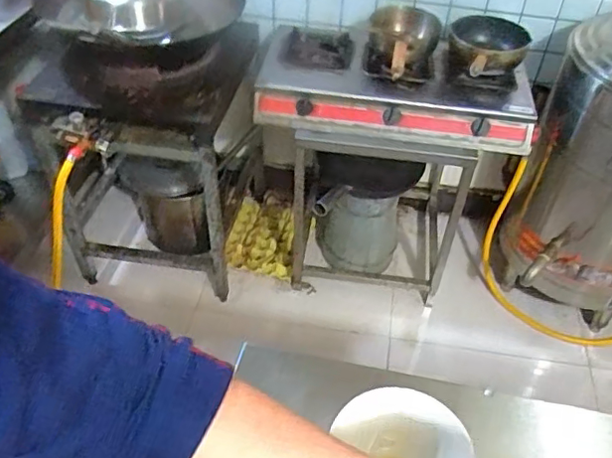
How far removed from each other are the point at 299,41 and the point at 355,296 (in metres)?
0.815

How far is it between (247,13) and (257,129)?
0.368 metres

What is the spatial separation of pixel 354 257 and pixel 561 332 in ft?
2.342

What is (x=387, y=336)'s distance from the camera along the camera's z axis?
183.2cm

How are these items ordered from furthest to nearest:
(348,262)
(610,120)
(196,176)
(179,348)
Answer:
(348,262)
(196,176)
(610,120)
(179,348)

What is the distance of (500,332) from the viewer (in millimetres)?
1806

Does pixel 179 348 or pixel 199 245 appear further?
pixel 199 245

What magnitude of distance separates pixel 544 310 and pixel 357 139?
917 mm

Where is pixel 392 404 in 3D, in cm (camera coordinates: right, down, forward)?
(9.6, 19.3, 61.7)

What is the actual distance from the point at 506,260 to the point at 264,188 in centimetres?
96.1

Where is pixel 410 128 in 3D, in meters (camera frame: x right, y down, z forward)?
(0.268, -0.255, 1.427)

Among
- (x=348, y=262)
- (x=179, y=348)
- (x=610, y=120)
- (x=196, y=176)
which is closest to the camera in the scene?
(x=179, y=348)

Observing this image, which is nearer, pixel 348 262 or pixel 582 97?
pixel 582 97

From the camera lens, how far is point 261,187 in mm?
2284

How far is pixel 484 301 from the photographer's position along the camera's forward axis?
6.197 feet

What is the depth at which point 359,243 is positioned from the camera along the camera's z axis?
1.834m

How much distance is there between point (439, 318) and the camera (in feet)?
6.105

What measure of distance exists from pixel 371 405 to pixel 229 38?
1204 millimetres

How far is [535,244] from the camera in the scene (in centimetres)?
166.1

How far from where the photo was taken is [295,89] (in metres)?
1.447

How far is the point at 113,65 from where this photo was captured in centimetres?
144.0

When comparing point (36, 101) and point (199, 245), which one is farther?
point (199, 245)

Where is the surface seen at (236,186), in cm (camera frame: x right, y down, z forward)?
(-28.2, -17.7, 237.5)
